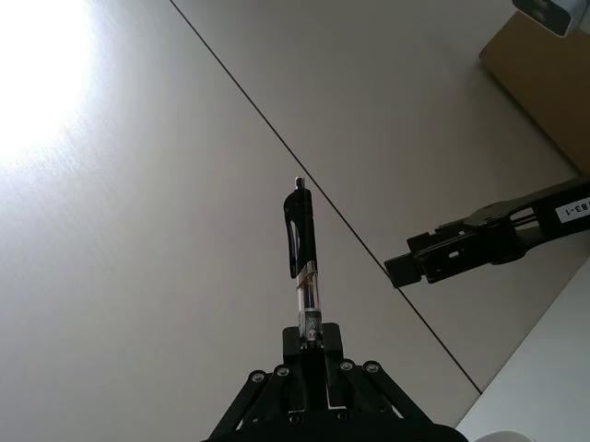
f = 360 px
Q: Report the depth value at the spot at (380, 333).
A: Roughly 23.3 inches.
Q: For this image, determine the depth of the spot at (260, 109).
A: Roughly 27.1 inches.
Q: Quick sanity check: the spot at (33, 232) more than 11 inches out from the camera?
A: Yes.
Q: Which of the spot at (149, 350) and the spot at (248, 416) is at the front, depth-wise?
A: The spot at (248, 416).
